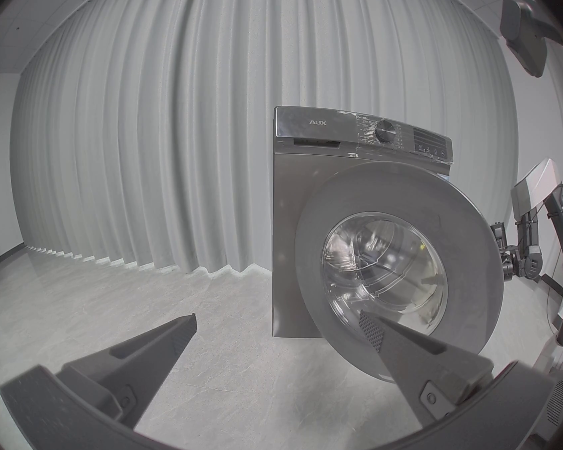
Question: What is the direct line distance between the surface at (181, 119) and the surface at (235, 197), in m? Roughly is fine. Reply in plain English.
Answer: I'd say 0.57 metres.

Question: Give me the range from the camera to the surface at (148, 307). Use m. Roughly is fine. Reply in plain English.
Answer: Somewhere near 0.74 metres.

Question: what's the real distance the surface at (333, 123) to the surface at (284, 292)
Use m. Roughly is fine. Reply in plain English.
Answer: It's about 0.53 metres.

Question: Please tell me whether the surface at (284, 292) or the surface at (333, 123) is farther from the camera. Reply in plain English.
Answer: The surface at (284, 292) is the farther one.

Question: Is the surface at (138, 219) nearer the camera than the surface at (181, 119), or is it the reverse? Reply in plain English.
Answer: The surface at (181, 119).

